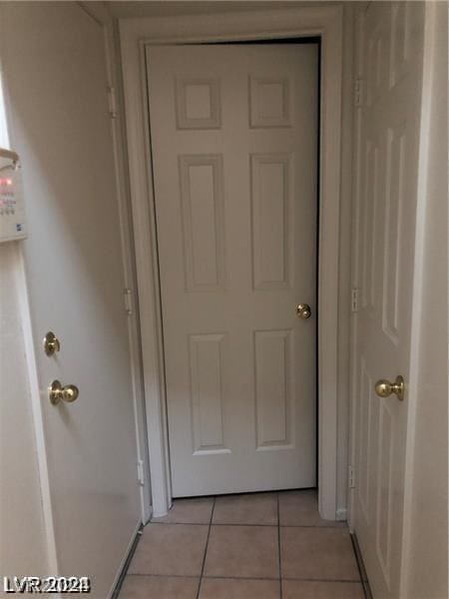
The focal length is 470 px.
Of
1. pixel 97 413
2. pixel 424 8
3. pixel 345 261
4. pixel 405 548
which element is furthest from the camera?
pixel 345 261

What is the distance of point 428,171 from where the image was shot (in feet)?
3.36

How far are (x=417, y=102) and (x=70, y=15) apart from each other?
3.47 feet

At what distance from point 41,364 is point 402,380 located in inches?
37.0

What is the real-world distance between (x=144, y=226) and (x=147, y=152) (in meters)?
0.30

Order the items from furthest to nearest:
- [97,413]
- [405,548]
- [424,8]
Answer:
[97,413]
[405,548]
[424,8]

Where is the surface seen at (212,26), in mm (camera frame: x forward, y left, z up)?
(1768, 47, 1035)

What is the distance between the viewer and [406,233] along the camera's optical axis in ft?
3.85

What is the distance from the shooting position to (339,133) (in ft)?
5.82

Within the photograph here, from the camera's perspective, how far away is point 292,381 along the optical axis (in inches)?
85.3

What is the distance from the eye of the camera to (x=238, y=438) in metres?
2.22

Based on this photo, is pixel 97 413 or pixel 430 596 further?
pixel 97 413

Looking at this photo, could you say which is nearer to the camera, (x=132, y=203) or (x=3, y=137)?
(x=3, y=137)

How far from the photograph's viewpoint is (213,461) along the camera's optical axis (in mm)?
2242

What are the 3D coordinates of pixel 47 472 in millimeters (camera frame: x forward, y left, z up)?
(1217, 462, -452)

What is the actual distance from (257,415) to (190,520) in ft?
1.84

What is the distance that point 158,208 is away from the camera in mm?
1981

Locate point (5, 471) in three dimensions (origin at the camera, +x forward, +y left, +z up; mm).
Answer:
(1039, 488, -384)

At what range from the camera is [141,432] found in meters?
2.05

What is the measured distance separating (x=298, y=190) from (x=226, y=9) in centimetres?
73

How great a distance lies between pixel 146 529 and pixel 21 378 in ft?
4.17

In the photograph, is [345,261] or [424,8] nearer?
[424,8]

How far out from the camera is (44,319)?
4.06ft
